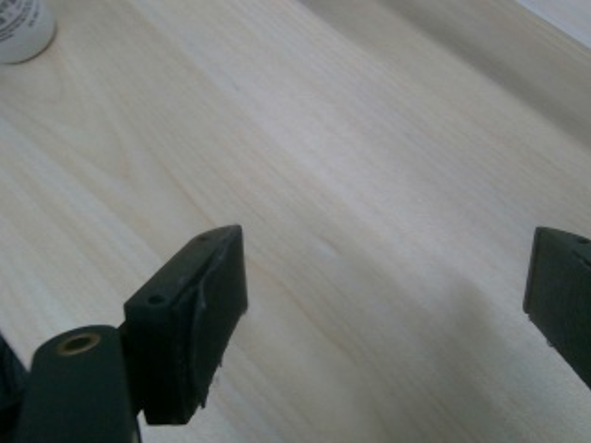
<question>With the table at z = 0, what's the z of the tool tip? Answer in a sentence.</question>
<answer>The fingertips are 21 mm off the table.</answer>
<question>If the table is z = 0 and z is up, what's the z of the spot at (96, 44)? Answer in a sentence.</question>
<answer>Measured up from the table, the spot at (96, 44) is at 0 mm.</answer>
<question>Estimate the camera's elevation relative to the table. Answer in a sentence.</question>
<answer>The lens's height over the table is 131 mm.</answer>
